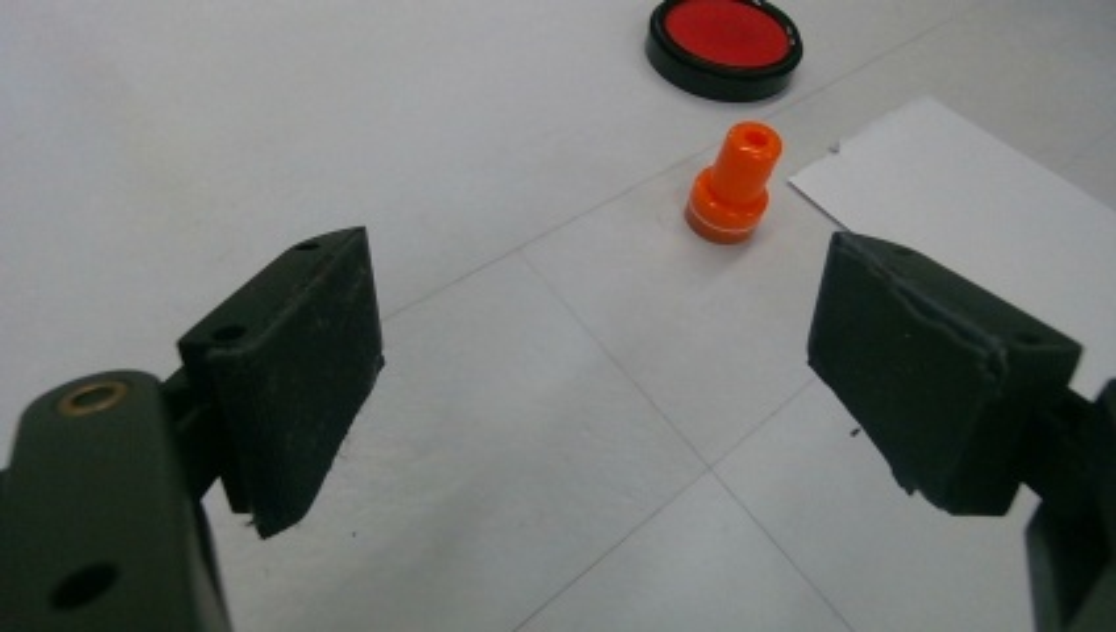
Question: If one arm comes in from the left edge of the photo and another from the right, which arm is farther from the orange knob, right or left?
Answer: left

Question: If the picture were flipped upside down, would the red disc be below the orange knob?
Answer: yes

Question: With a gradient filter shading the lower part of the frame, which of the orange knob or the red disc receives heavier shading?
Answer: the orange knob

Question: With pixel columns counted from the left edge, is the orange knob's column minus the centre column negative or positive?
Answer: positive

